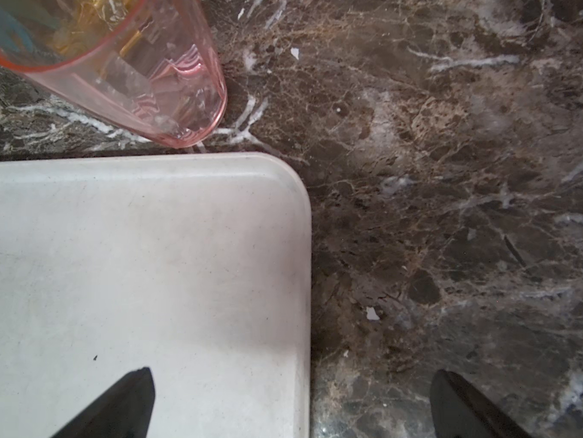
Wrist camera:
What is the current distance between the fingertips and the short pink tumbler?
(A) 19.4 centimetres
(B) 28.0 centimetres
(A) 19.4 centimetres
